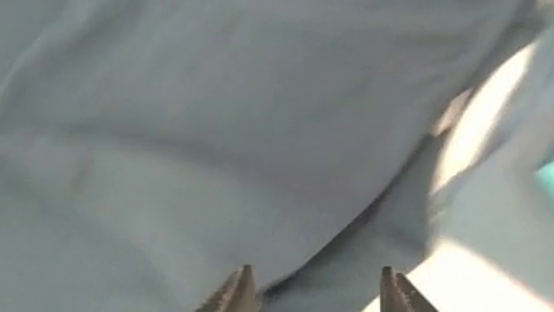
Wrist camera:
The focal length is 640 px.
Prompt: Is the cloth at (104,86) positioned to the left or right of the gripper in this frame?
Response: Left.

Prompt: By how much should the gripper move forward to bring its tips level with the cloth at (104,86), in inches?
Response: 7.9in.

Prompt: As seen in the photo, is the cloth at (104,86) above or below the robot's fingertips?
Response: Above.

